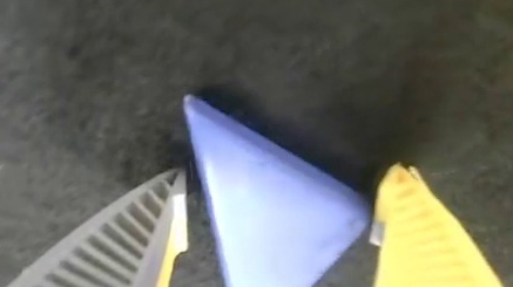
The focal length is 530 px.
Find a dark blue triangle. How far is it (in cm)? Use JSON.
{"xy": [284, 219], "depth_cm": 11.9}
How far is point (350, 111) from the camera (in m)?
0.113
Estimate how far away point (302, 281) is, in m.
0.125
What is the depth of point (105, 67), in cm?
10.9
